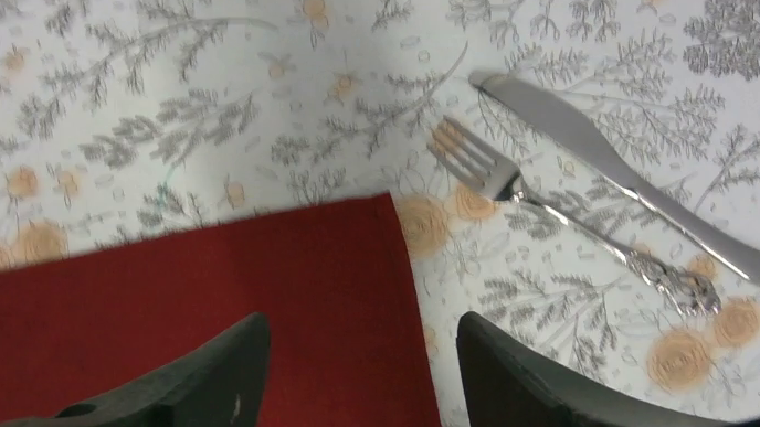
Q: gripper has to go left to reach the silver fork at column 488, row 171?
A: nope
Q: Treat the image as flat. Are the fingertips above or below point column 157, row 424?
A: above
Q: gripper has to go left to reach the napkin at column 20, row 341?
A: yep
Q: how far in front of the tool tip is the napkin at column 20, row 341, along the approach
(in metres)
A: 0.065 m
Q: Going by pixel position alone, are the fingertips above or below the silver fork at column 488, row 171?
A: below
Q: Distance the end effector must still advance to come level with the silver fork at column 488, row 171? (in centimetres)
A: 13.9 cm
